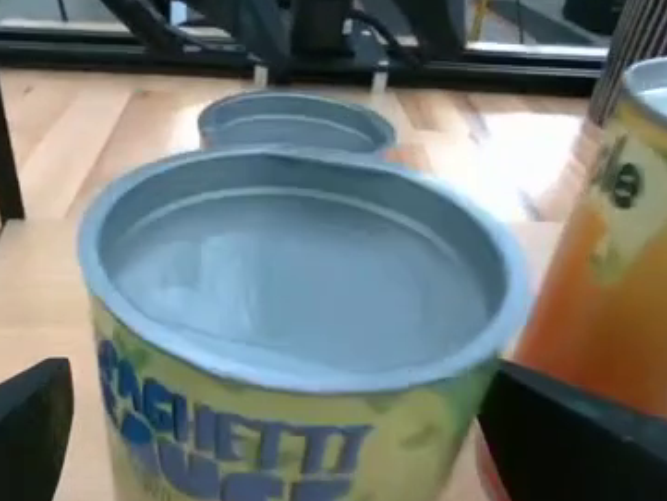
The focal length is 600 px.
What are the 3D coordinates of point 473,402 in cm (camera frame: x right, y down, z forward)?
(1.7, 2.0, 8.0)

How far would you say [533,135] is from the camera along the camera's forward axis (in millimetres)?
505

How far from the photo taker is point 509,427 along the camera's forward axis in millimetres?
103

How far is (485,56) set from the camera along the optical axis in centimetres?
62.0

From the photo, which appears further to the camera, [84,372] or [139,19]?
[139,19]

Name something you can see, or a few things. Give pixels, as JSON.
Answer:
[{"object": "green spaghetti-sauce can", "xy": [296, 366]}]

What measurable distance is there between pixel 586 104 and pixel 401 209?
1.754ft

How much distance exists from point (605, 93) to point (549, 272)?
17.51 inches

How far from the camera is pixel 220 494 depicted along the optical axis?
0.073 metres

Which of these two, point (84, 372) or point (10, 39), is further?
point (10, 39)

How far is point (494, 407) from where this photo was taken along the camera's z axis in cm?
10.8

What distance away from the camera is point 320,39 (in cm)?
53.7

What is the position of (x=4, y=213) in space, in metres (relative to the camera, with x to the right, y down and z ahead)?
(-0.135, -0.016, 0.229)

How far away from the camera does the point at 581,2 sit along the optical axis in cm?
441.5

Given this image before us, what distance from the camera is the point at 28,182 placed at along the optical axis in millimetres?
349

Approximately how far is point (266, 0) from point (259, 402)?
0.205 meters

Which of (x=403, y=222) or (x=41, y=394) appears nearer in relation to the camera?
(x=41, y=394)
